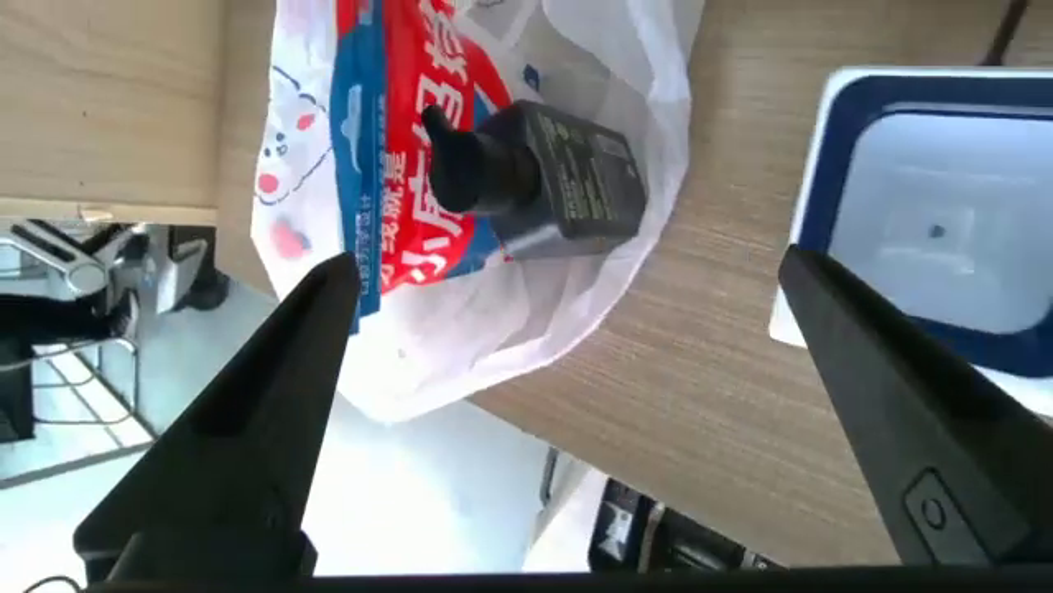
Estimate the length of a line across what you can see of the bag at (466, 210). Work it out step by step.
True span ≈ 23.2 cm
Edge pixels: (254, 210), (670, 210)
Span in pixels = 670 - 254 = 416 px
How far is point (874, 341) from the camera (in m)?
0.09
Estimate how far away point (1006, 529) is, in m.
0.06
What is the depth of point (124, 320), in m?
2.43
